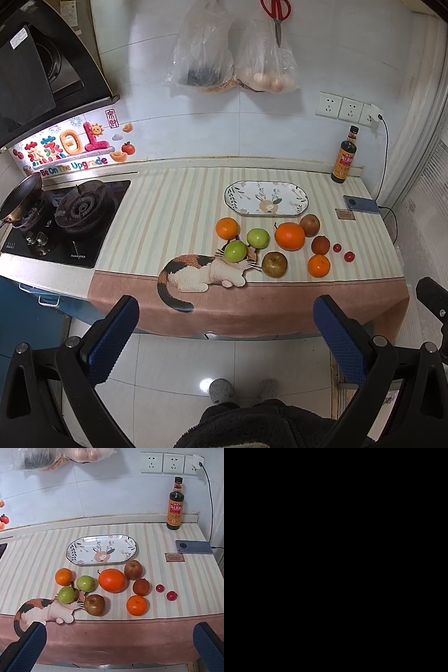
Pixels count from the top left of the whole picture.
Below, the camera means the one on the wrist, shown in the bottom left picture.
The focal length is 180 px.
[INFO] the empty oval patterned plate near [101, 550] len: 279 mm
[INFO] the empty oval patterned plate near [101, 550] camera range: 695 mm
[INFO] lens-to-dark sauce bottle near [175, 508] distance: 669 mm
